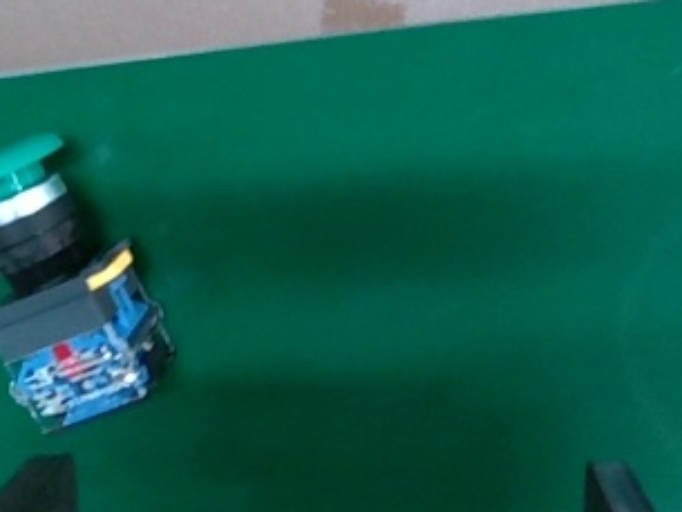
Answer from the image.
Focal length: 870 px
viewer distance to the spot at x=481, y=32: 227 millimeters
the spot at x=633, y=390 depth value: 246 millimeters
the spot at x=10, y=106 depth (from camera): 252 millimeters
camera depth of the spot at x=669, y=45: 221 millimeters
the spot at x=68, y=90 ↔ the spot at x=479, y=334 distance: 136 millimeters
the spot at x=68, y=90 z distance from camera: 248 millimeters
3D dist the spot at x=211, y=148 to the spot at x=481, y=32: 83 millimeters
